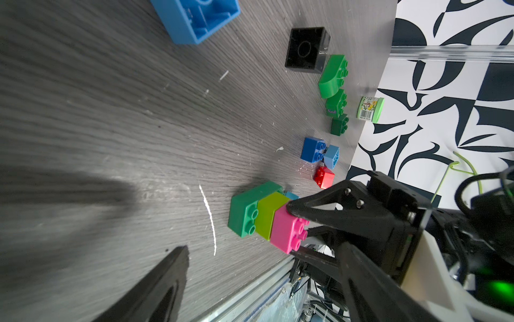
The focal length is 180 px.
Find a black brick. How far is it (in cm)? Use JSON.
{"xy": [305, 50], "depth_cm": 16.1}
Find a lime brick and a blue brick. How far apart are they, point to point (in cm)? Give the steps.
Lime brick: pixel (268, 218), depth ~ 16.3 cm
Blue brick: pixel (312, 149), depth ~ 25.9 cm
Offset across the image ~ 9.1 cm
Depth offset = 25.9 - 16.3 = 9.6 cm
Total distance = sqrt(offset across the image**2 + depth offset**2) = sqrt(9.1**2 + 9.6**2) = 13.2 cm
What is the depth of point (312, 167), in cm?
32.9
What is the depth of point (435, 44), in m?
0.673
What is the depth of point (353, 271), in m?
0.076
